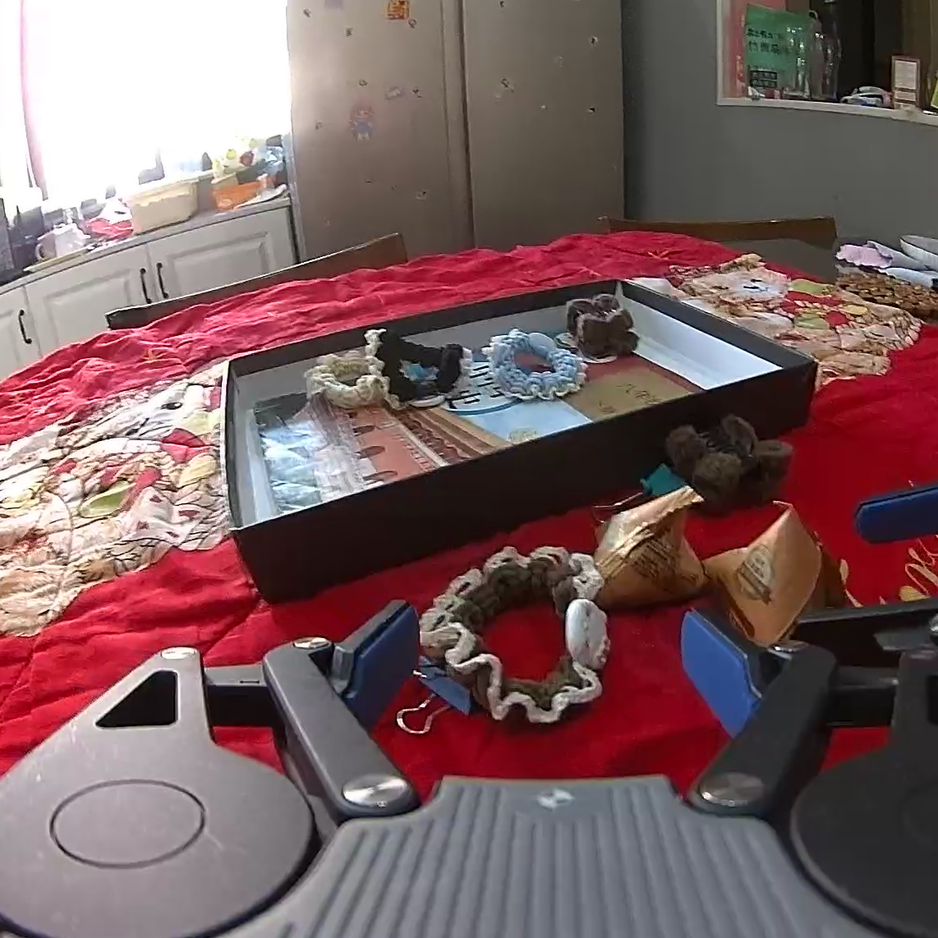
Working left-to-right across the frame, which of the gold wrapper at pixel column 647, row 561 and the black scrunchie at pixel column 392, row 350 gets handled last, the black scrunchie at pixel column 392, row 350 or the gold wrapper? The gold wrapper
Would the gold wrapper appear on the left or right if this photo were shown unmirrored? Right
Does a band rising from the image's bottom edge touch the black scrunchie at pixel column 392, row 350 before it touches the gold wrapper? No
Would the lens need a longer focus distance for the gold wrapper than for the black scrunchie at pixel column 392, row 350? No
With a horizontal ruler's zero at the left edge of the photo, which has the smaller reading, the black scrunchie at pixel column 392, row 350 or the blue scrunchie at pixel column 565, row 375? The black scrunchie
